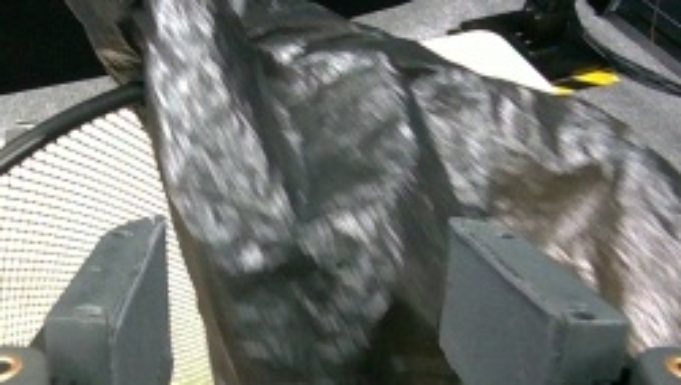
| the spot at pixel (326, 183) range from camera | 15.3 cm. |
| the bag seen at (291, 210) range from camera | 14.6 cm. |
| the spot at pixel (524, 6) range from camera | 175.9 cm. |
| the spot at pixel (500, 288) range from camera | 9.1 cm. |
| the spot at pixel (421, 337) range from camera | 15.0 cm. |
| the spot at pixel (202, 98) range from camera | 14.0 cm. |
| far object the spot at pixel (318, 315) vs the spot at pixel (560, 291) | The spot at pixel (318, 315). |
